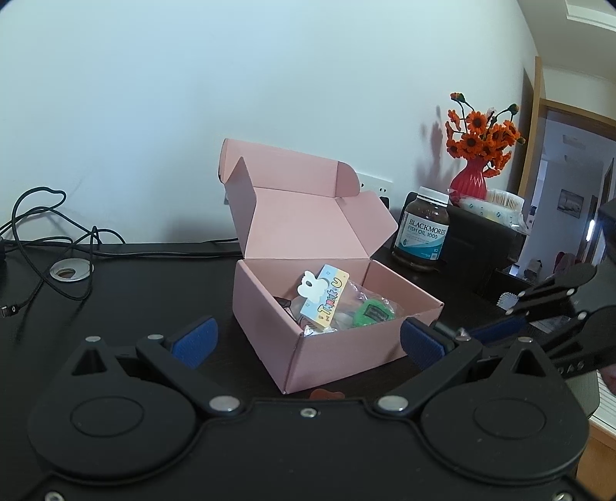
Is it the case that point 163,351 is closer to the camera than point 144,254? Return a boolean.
True

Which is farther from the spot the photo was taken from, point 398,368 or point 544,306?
Point 398,368

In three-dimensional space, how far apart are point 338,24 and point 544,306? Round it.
58 cm

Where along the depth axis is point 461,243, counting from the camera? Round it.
56 cm

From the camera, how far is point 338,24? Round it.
44 cm

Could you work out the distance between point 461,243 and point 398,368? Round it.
42 cm

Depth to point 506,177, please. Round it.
127 cm

